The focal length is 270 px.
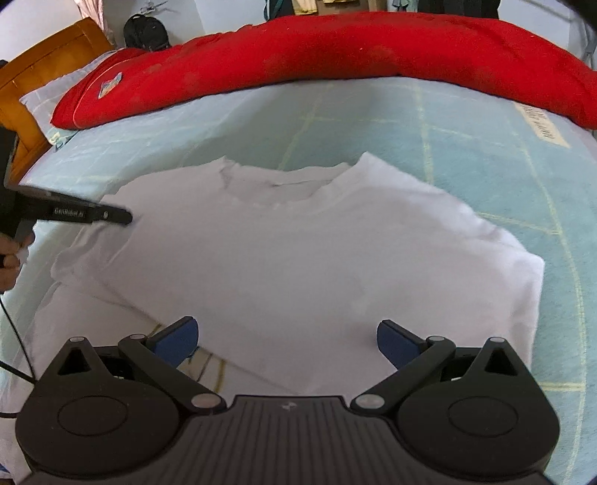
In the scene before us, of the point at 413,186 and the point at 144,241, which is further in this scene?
the point at 144,241

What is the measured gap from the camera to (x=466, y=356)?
7.4 centimetres

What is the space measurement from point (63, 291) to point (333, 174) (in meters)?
0.326

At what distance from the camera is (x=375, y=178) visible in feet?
0.742

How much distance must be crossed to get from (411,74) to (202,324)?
0.494 m

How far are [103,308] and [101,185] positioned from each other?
27.3 centimetres

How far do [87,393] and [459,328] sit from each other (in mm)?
182

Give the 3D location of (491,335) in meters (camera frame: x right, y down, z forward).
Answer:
(0.128, 0.050, 0.137)

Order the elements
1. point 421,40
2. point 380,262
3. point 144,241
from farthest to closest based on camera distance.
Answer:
point 421,40 → point 144,241 → point 380,262

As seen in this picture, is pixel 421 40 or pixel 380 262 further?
pixel 421 40

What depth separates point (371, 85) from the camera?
385 millimetres

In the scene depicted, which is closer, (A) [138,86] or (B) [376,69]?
(B) [376,69]

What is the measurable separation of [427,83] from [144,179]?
47.7 cm

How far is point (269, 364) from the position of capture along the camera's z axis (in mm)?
161

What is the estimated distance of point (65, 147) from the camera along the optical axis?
68.0 centimetres

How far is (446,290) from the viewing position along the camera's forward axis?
0.161 meters

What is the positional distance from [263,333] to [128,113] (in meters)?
0.724

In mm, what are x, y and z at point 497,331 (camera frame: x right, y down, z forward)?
(134, 47, 137)

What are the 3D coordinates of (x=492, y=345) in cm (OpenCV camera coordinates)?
(6.8, 2.9, 7.1)

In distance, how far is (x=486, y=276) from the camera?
0.159 m

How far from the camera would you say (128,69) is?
64.2 centimetres

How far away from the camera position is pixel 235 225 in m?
0.236

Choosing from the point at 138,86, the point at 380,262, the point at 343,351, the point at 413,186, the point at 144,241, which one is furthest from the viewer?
the point at 138,86
